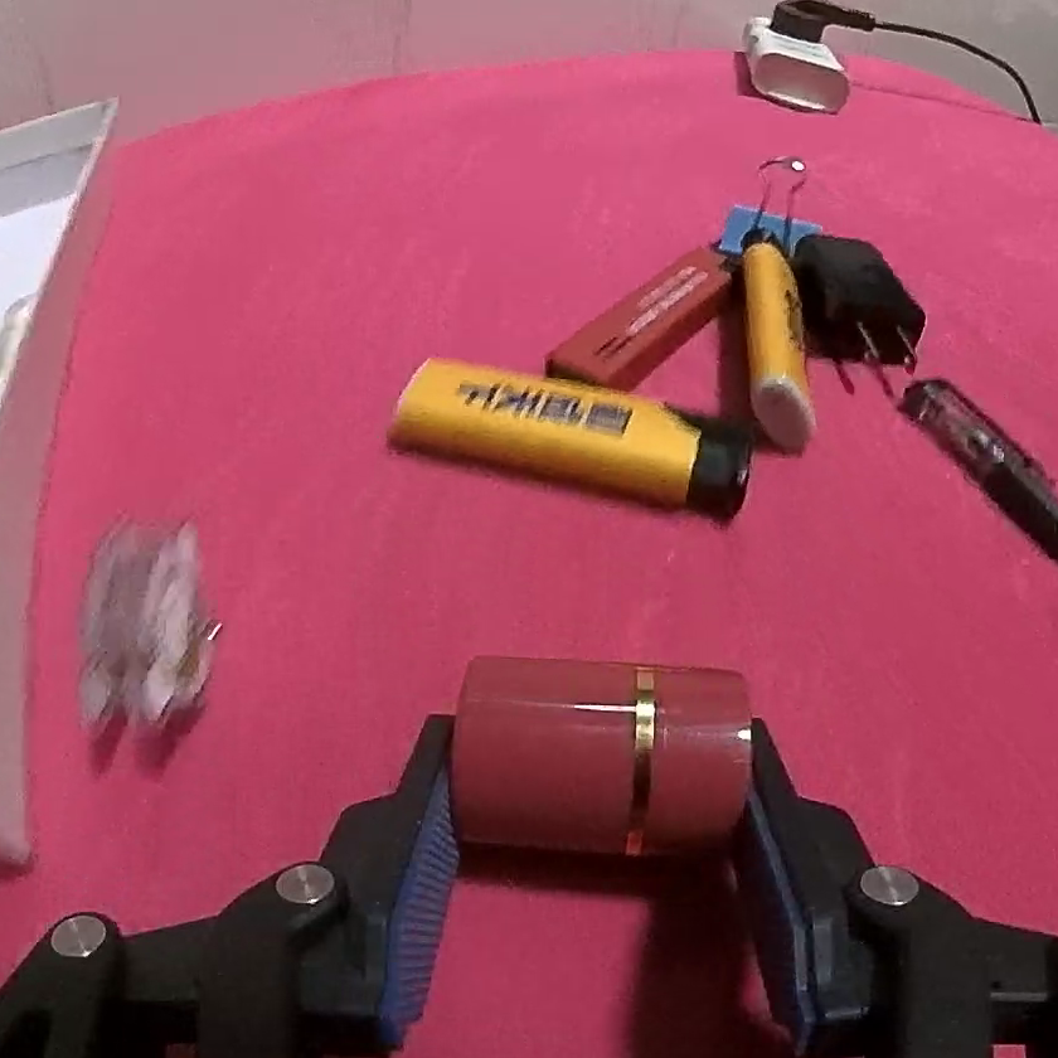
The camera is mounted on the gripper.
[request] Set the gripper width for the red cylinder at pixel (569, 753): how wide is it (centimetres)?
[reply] about 2.7 centimeters
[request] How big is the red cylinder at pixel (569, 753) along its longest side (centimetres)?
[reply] about 4.0 centimeters
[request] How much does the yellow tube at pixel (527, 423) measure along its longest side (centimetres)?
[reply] about 7.8 centimeters
